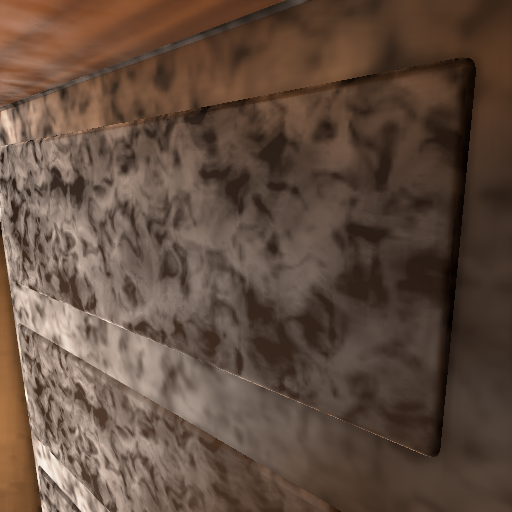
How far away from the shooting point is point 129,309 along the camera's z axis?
15.82 inches

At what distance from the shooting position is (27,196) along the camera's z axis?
0.527 meters

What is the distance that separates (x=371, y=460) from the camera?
0.811ft

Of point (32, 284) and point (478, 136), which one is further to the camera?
point (32, 284)

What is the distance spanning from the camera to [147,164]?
1.122ft

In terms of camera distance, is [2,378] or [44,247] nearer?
[44,247]

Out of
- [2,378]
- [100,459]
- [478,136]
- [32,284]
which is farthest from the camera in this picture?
[2,378]

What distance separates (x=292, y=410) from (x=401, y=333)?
0.113 meters

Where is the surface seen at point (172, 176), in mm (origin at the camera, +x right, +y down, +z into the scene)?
(-72, -68, 323)

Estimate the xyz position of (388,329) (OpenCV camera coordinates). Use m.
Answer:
(0.078, 0.043, 0.221)

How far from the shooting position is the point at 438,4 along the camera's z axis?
0.183m

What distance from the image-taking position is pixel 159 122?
32.2cm

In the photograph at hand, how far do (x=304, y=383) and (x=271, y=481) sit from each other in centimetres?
10.2

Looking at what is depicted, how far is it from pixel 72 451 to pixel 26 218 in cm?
35.6

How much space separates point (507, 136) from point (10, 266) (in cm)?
68.6

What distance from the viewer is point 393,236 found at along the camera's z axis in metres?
0.211

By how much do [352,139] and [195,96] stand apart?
0.143 meters

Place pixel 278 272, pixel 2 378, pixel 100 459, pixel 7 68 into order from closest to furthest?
pixel 278 272 → pixel 7 68 → pixel 100 459 → pixel 2 378

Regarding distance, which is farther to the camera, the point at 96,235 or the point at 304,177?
the point at 96,235

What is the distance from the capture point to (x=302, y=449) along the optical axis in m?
0.284

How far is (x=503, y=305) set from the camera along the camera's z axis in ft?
0.609

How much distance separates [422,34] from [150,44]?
0.686ft

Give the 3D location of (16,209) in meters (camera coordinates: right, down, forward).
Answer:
(-0.357, -0.069, 0.560)
